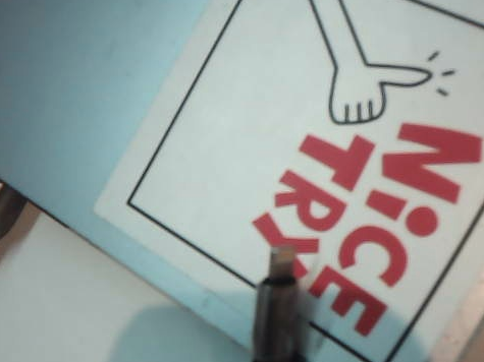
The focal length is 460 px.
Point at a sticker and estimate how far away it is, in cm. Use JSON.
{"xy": [358, 168], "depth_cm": 10.6}
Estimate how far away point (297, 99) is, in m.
0.113
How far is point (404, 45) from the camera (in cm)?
10.7
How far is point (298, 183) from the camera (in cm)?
11.0
